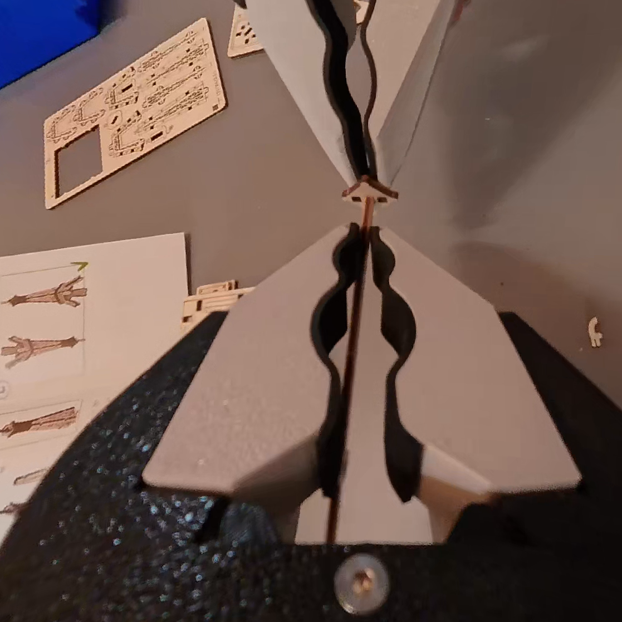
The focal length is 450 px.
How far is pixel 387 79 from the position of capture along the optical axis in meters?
0.120

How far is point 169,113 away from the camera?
32.3 centimetres

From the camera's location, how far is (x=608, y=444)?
6.6cm

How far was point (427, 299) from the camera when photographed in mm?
98

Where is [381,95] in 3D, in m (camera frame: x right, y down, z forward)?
(0.021, -0.063, 0.123)

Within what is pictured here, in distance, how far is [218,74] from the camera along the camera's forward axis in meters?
0.308

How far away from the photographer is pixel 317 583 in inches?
2.09

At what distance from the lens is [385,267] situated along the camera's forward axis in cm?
11.5

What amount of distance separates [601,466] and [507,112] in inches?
7.91

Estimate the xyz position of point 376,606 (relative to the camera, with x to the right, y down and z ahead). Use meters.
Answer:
(0.008, 0.032, 0.052)

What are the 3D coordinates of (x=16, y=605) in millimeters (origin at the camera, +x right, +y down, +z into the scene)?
(-33, 33, 59)

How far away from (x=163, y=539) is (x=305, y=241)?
0.201 meters

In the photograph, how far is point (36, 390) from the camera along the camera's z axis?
0.274 m

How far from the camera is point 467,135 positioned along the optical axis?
0.712 feet

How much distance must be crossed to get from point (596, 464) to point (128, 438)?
0.235 feet
